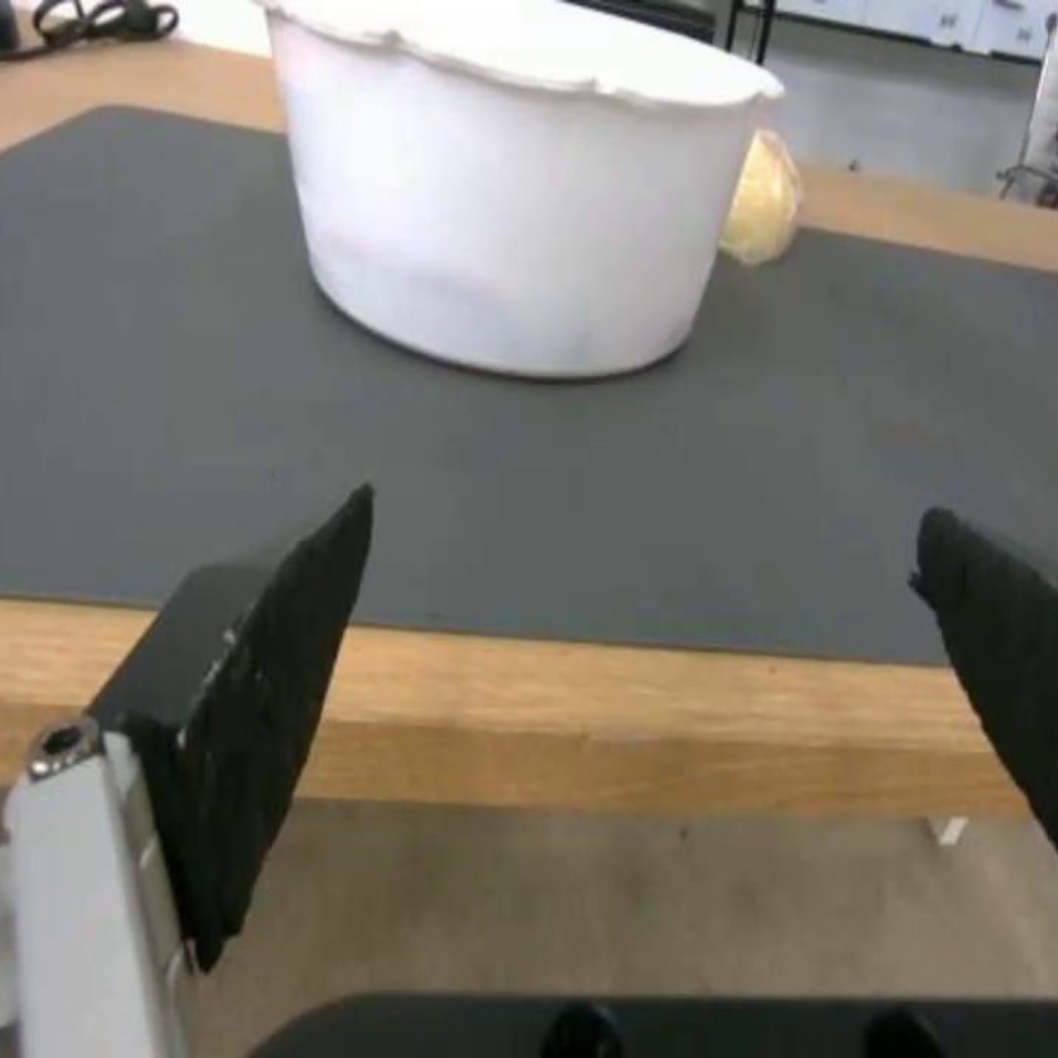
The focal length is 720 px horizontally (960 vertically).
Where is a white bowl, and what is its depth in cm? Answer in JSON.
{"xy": [517, 166], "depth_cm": 25.1}
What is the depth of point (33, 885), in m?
0.062
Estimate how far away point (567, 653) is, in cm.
20.2
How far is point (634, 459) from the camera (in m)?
0.276
